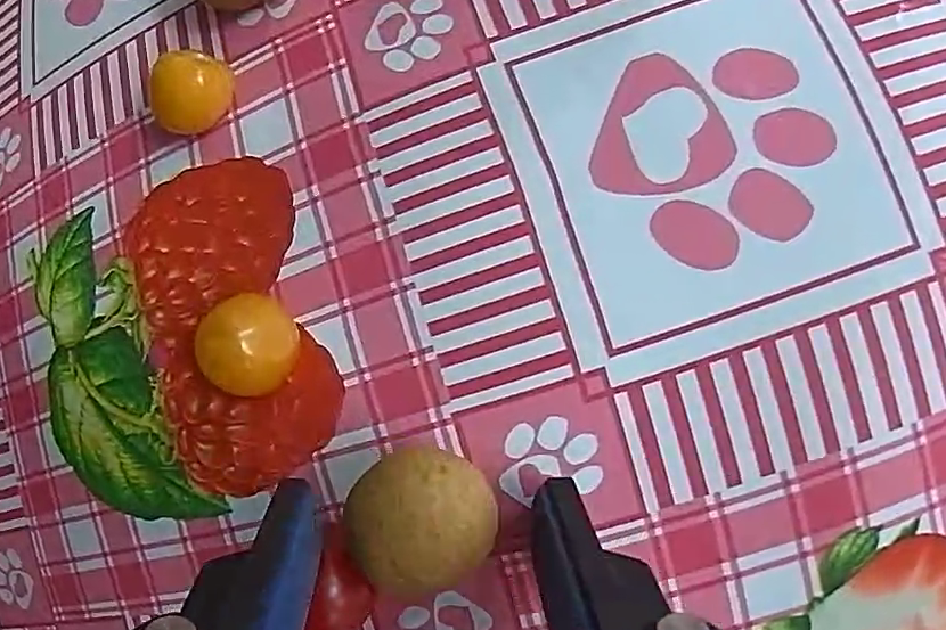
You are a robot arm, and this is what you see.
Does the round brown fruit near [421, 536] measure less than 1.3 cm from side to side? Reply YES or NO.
NO
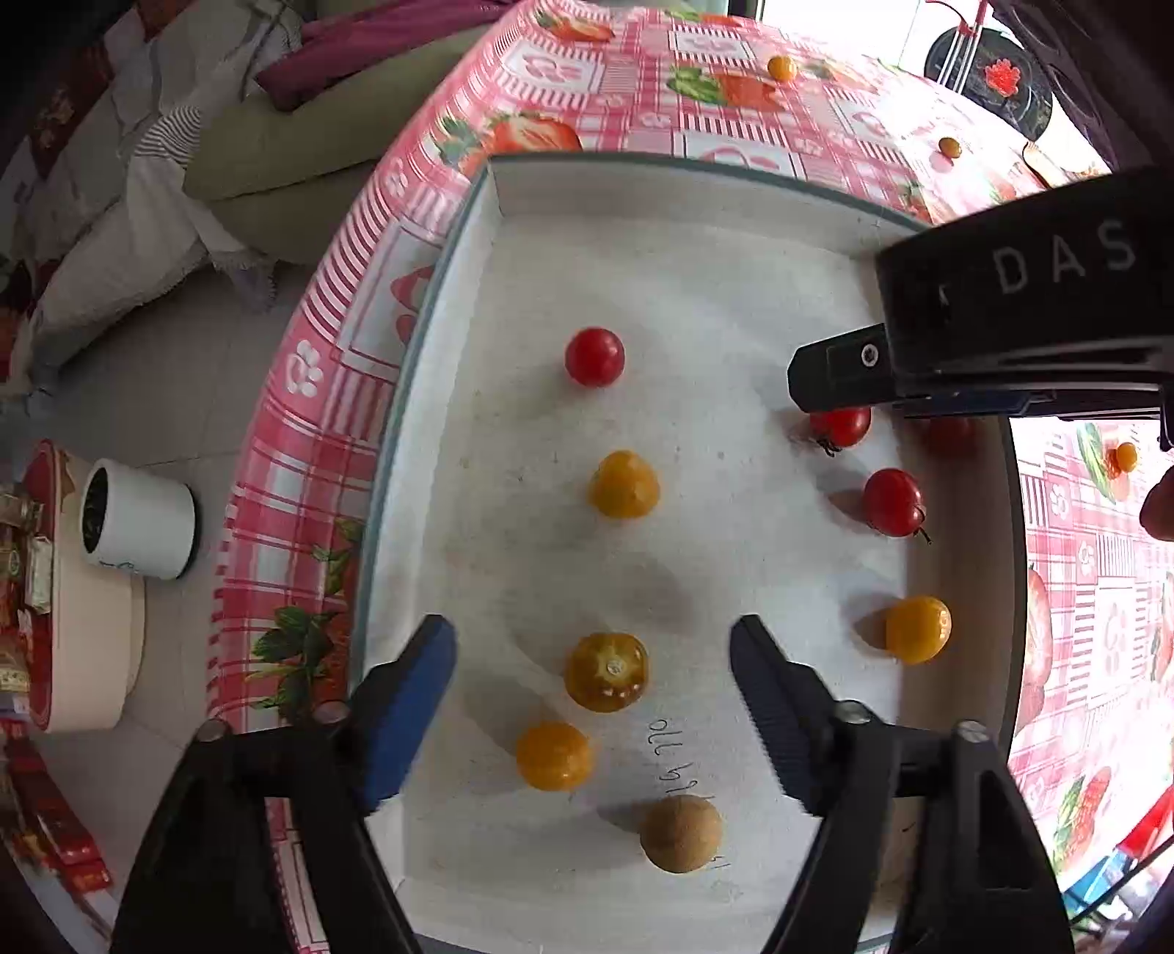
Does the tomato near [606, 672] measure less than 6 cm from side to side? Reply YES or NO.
YES
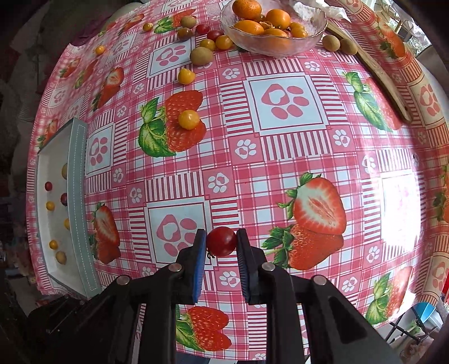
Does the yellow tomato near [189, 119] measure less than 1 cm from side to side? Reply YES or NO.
NO
